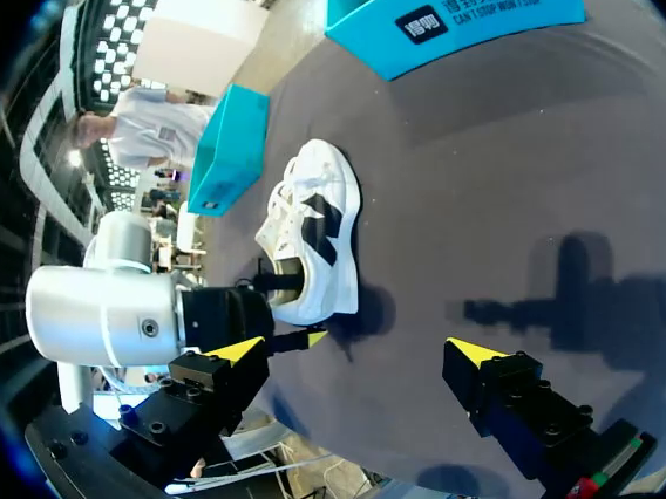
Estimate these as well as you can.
Next, the distance between pixel <348, 210> and pixel <562, 232>. (Unit: centimeters) Roughly is fine. Reply in plain English.
Best guess: 28 cm.

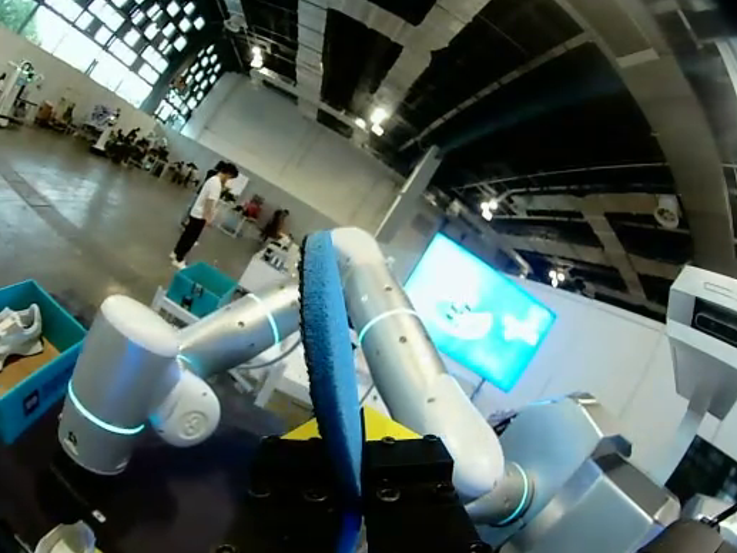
Next, the distance between pixel <210, 147> and pixel <342, 106>. (Unit: centimeters) Roughly is fine. Reply in plain English.
Best guess: 387 cm.

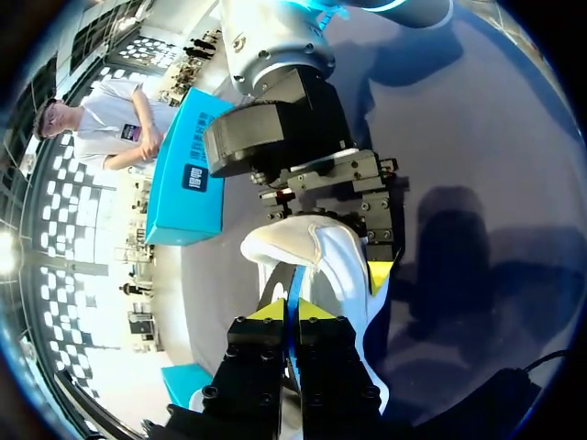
Next, the distance between pixel <419, 349> and pixel <314, 132>. (Unit: centimeters) Roughly is fine. Reply in plain English.
Best guess: 20 cm.

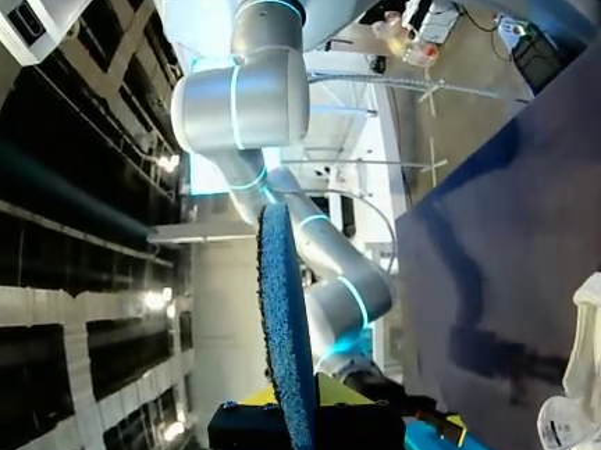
Next, the distance between pixel <397, 247> and pixel <512, 127>. (Unit: centimeters) Roughly is fine. Reply in plain English.
Best guess: 69 cm.

